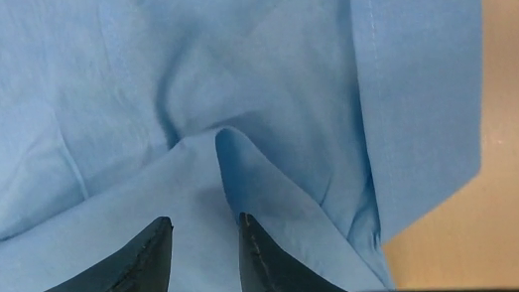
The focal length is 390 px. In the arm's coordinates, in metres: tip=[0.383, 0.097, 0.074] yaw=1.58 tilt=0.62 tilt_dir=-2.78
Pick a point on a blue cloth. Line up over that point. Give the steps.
Blue cloth: pixel (97, 63)
Going straight down, the gripper lands at: (218, 204)
Gap right in the picture ≈ -0.053 m
Gap up in the picture ≈ 0.059 m
Picture right, in the arm's axes = (cos(yaw), sin(yaw)) = (cos(1.58), sin(1.58)) = (-0.009, 1.000)
Picture up, in the arm's axes = (-sin(yaw), cos(yaw)) = (-1.000, -0.009)
Move = gap right × picture right + gap up × picture up = -0.053 × (-0.009, 1.000) + 0.059 × (-1.000, -0.009) = (-0.059, -0.054) m
Goal = tip + move = (0.383, 0.097) + (-0.059, -0.054) = (0.324, 0.043) m
Length of the move = √((-0.059)² + (-0.054)²) = 0.080 m
Lined up before moving (within 0.02 m)? 0.080 ≥ 0.02, so no
